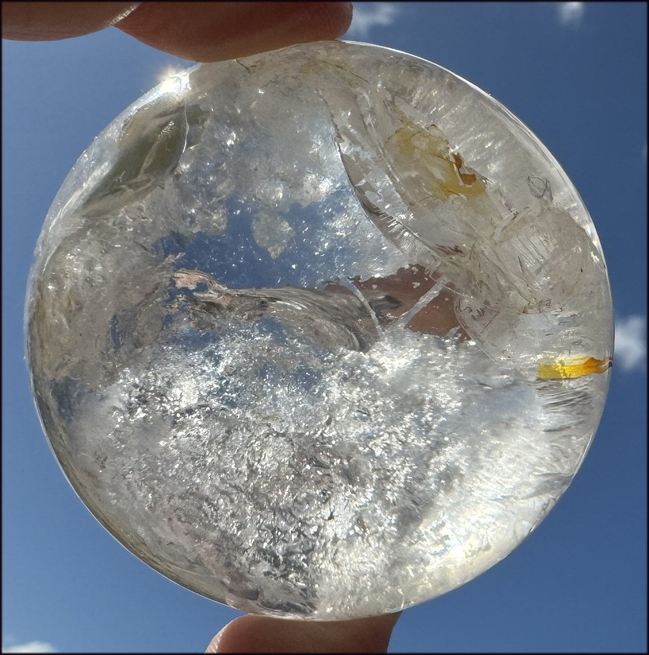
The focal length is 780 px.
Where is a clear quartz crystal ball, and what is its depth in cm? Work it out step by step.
Position in the image: (317, 332)
Edges: (30, 281), (604, 383)
Apparent size = sqrt((604 - 30)^2 + (383 - 281)^2) = 583 px
Actual size: about 6.0 cm
Distance = focal length * actual size / apparent size = 780 * 6.0 / 583 = 8.0 cm
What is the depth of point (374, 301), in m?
0.081
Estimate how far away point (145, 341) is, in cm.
8.0
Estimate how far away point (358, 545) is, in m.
0.080
